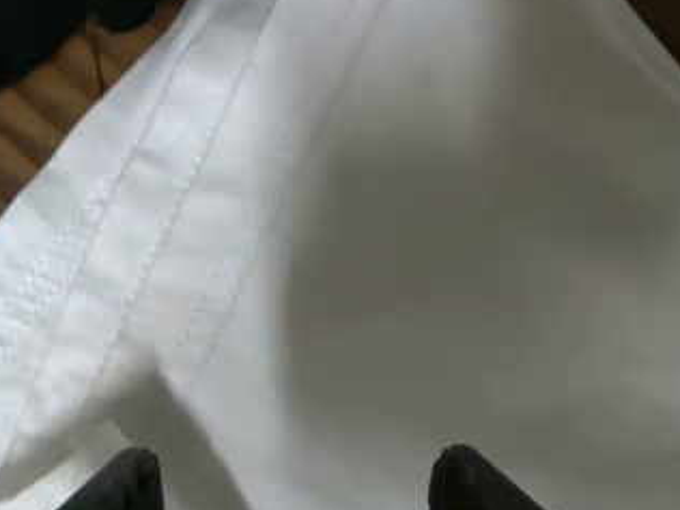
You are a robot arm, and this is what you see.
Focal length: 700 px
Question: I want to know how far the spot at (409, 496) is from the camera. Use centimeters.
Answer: 15.9 centimeters

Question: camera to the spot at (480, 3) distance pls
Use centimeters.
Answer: 15.7 centimeters

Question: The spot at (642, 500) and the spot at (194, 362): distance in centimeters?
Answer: 10.5 centimeters

